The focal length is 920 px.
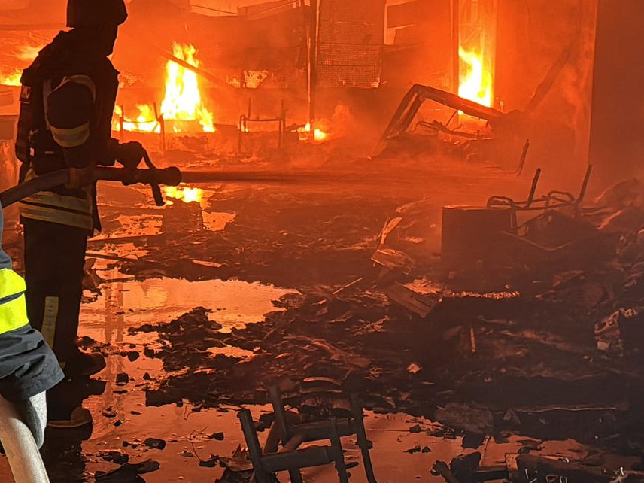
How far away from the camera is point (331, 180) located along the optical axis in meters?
6.60

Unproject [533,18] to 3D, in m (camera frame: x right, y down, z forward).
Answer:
(2.66, -2.82, 11.84)

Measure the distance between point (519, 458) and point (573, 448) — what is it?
689mm

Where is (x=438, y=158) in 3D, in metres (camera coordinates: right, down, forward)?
(1.69, -1.21, 13.54)

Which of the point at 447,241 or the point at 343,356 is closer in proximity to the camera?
the point at 343,356

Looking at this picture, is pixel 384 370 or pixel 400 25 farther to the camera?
pixel 400 25

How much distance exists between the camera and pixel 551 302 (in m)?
6.52

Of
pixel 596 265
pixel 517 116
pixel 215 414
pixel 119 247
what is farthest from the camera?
pixel 517 116

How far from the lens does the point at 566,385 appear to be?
205 inches

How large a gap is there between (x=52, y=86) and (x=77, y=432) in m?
1.68

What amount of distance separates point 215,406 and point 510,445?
1.49 m

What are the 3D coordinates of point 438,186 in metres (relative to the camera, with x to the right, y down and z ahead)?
(1.44, -0.68, 11.52)

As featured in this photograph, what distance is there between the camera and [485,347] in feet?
18.6

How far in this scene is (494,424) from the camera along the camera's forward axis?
4660mm

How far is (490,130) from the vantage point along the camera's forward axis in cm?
1350

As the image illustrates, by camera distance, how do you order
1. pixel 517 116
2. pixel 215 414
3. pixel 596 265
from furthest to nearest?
pixel 517 116 → pixel 596 265 → pixel 215 414

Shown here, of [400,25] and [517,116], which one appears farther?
[400,25]

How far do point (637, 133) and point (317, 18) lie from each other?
25.9 ft

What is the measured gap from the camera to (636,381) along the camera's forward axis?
5284 millimetres

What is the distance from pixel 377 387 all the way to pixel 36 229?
2.02m

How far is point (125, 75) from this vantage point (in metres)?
16.2

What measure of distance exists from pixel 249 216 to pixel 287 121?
622 centimetres

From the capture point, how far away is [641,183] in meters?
8.73
